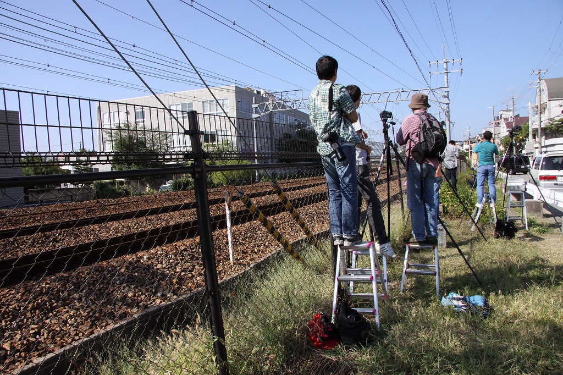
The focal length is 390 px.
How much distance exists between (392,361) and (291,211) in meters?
2.68

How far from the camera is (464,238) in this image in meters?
7.12

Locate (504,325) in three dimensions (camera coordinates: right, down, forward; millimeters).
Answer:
(1883, 1165, 3299)

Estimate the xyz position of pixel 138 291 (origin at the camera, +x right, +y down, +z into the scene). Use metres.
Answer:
(-1.76, 1.28, 4.83)

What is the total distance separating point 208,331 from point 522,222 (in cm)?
810

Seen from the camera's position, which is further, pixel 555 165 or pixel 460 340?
pixel 555 165

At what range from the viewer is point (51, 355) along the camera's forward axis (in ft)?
10.5

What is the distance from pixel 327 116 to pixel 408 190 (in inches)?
62.9

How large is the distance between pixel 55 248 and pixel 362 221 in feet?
18.1

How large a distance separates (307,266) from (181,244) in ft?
7.80

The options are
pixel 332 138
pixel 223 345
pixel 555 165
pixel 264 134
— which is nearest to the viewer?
pixel 223 345

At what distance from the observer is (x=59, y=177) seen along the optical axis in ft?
6.25

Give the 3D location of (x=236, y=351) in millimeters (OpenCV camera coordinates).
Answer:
(-326, 1175, 2812)

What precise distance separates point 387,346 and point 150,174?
2168mm

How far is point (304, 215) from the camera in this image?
8.88m

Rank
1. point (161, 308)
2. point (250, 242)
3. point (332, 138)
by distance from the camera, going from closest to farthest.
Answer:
point (332, 138), point (161, 308), point (250, 242)

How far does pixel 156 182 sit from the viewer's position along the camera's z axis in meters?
12.6

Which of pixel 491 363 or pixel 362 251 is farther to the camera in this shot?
pixel 362 251

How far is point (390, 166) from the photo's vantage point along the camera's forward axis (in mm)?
5453

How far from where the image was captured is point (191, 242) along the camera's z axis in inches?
261

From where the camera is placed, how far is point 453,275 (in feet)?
16.2

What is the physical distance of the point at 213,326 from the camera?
263cm

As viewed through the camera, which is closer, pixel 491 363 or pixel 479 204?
pixel 491 363
